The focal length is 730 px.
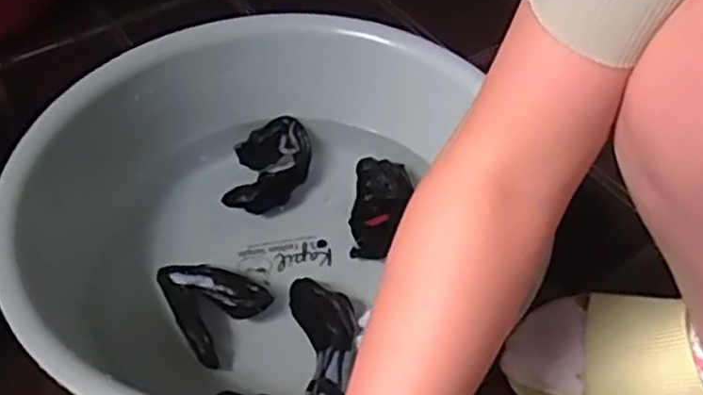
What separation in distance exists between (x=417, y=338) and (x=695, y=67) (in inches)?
6.22

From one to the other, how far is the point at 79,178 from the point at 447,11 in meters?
0.577

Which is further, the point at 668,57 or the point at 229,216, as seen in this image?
the point at 229,216

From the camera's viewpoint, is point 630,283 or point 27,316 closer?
point 27,316

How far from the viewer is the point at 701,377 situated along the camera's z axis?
1.678 feet

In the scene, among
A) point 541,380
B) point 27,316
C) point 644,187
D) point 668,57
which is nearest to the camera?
point 668,57

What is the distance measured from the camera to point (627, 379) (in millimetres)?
526

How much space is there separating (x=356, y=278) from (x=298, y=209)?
0.301 ft

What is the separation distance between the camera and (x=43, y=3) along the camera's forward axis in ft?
3.733

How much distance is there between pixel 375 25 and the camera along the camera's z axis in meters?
0.635

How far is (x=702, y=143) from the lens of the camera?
25.0 cm

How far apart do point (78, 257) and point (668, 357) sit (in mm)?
465

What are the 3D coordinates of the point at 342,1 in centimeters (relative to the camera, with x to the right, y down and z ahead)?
(-1.2, -26.6, 99.0)

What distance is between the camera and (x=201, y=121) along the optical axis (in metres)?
0.669

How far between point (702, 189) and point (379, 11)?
0.773 meters

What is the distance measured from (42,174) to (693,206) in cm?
46.6

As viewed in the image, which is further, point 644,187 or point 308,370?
point 308,370

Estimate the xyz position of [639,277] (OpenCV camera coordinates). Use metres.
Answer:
(0.255, 0.071, 0.646)

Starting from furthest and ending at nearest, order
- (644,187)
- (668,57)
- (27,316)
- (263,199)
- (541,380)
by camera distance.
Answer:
(263,199) > (541,380) > (27,316) > (644,187) > (668,57)

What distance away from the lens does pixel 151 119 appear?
0.633 meters

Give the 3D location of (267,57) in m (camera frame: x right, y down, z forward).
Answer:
(-0.078, -0.128, 0.671)

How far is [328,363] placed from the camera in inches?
20.76

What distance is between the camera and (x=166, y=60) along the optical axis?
62.7 cm
